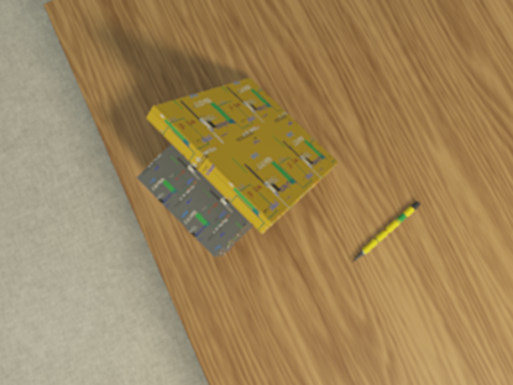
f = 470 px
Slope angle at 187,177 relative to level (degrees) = 0 deg
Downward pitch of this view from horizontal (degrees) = 83 deg
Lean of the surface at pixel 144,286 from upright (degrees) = 90 deg
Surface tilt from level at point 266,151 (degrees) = 52 deg
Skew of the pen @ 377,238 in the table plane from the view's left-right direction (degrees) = 41 deg
